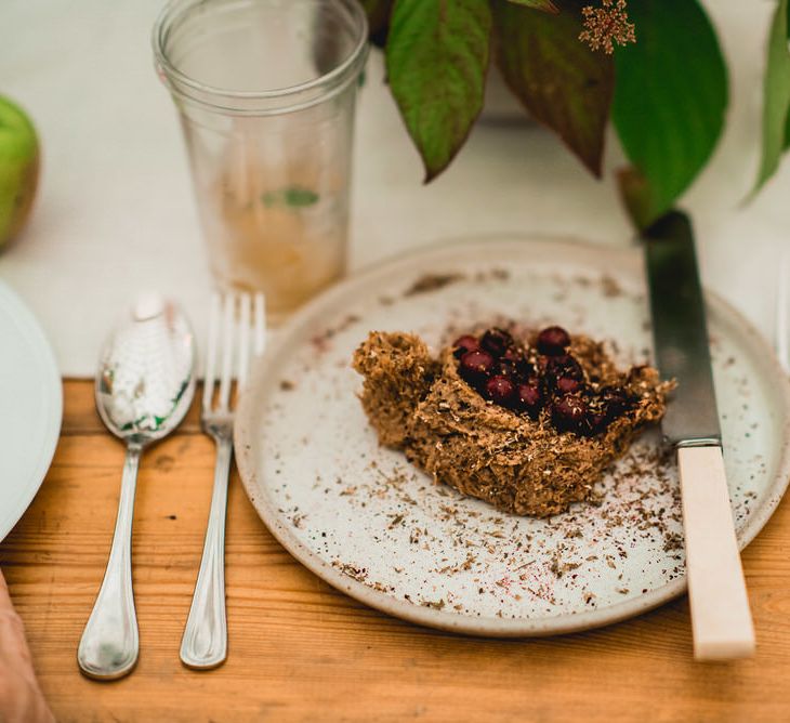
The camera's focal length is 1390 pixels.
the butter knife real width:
0.021 m
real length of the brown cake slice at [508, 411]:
0.120 m
